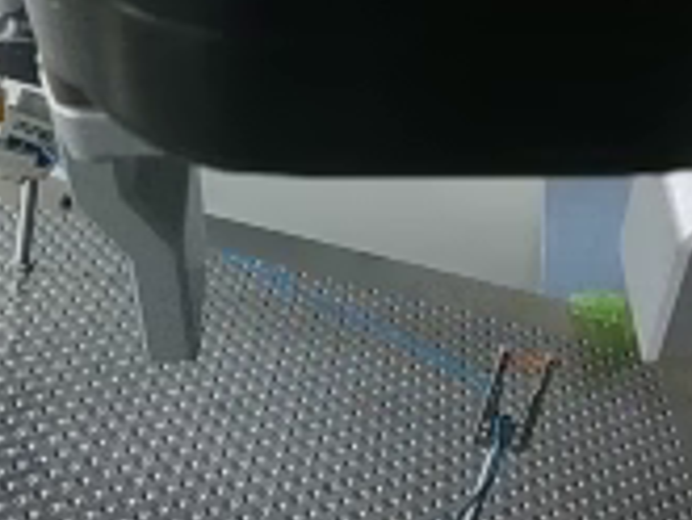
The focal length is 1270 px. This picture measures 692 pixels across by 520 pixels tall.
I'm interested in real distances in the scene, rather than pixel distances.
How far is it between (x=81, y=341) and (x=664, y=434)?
43.7 cm

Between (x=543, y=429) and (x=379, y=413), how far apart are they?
0.124 m

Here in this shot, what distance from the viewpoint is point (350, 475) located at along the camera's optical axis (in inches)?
32.67

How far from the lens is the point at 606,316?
1089 mm

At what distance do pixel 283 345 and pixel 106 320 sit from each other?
13.1 centimetres

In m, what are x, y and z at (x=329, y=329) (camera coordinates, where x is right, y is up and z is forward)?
(-0.013, -0.054, 0.982)

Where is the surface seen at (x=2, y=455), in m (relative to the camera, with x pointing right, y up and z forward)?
(-0.209, -0.119, 0.769)

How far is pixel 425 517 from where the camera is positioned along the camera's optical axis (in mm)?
810

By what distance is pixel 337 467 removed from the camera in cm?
83.3

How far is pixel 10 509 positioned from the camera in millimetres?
728

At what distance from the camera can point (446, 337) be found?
1014 millimetres

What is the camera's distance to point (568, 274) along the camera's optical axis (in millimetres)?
1190

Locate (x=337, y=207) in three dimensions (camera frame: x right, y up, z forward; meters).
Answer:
(-0.011, 0.066, 1.600)

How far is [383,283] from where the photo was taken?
106.9 cm

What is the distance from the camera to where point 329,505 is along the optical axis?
2.621 feet
